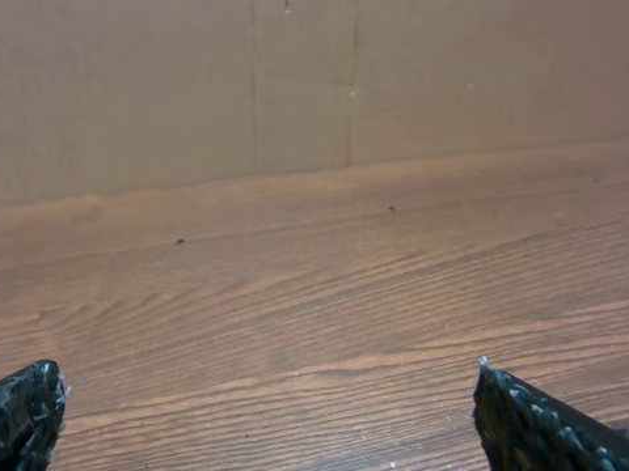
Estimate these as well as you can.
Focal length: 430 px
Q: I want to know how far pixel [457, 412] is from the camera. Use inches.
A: 11.4
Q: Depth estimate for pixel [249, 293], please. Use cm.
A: 39.0
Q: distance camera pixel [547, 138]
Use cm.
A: 78.5
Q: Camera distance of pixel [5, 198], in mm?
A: 535
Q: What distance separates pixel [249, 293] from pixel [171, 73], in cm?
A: 32.6
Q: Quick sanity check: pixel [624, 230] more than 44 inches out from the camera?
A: No
